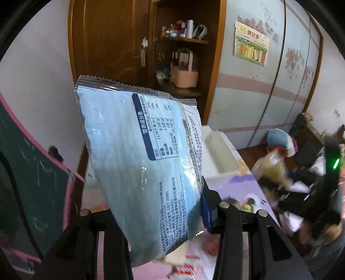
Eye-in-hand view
The distance from the camera to pixel x=58, y=132 exceeds that to pixel x=156, y=187 by 73.4 centimeters.
A straight line from pixel x=58, y=132 to the blue bag at x=138, y=164 would be 119.6 centimeters long.
Between the blue bag at x=138, y=164 and pixel x=270, y=120, the more distant from the lens is pixel x=270, y=120.
Measured from the camera, pixel x=142, y=217 is 6.2 centimeters away.
Of pixel x=136, y=61 and pixel x=253, y=77, the one nearer the lens is pixel x=253, y=77.
The depth of pixel x=99, y=55 is 95.9 centimeters.
